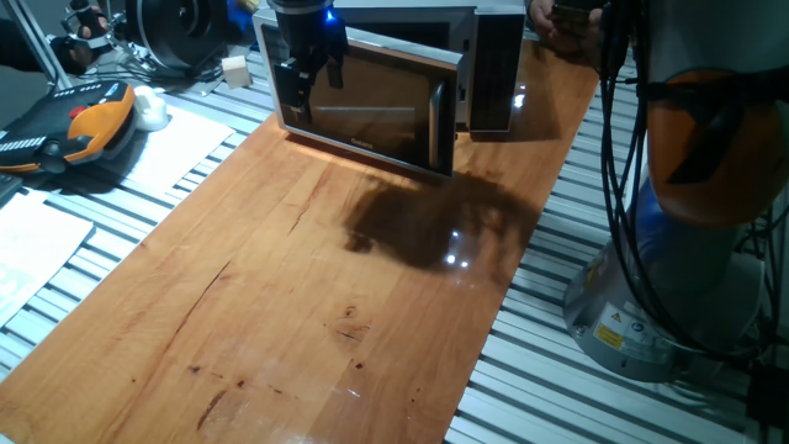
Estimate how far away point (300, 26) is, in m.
0.70
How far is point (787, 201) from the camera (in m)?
0.49
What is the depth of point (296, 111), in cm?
78.8
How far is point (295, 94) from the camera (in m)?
0.75
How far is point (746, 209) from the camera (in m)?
0.49
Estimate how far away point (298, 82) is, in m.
0.77
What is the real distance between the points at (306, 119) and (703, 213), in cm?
51.6
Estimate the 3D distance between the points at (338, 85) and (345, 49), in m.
0.06
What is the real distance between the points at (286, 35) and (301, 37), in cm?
2.1
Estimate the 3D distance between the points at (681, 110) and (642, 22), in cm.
8.9
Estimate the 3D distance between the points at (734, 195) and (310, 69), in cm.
51.9
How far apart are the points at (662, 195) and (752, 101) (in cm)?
10.7
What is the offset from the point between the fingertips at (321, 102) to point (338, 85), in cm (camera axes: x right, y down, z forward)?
2.3, -3.0, 2.1
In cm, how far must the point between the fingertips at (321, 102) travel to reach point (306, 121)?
4.9
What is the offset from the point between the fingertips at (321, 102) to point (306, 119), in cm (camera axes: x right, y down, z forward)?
-1.6, 3.0, -3.6
